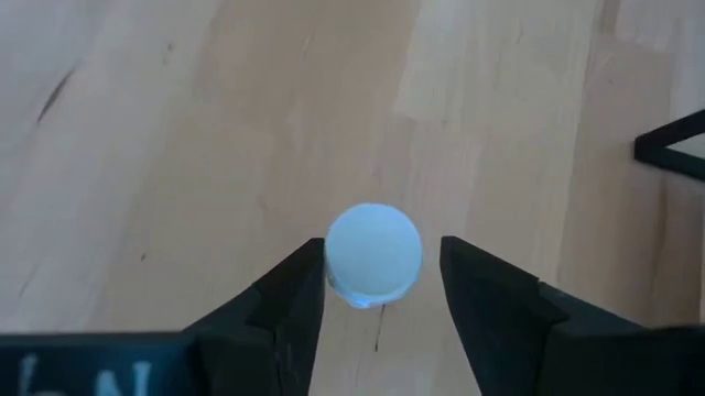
**Does the camera see the spot at pixel (150, 24) from a shorter distance than the small white cylindrical bottle at (375, 253)? Answer yes or no.**
no

**What's the depth to the spot at pixel (611, 129)?**
About 17.9 centimetres.

**Is it the case that the spot at pixel (163, 163) is closer to the camera than the spot at pixel (477, 62)? Answer yes or no.**
yes

**Is the spot at pixel (527, 239) more distant from the camera than 40 centimetres? Answer yes or no.**
no

**Estimate the camera's range to the spot at pixel (194, 92).**
I'd estimate 16.1 centimetres.

**Estimate the distance from the camera to the spot at pixel (269, 134).**
Around 16.1 centimetres.

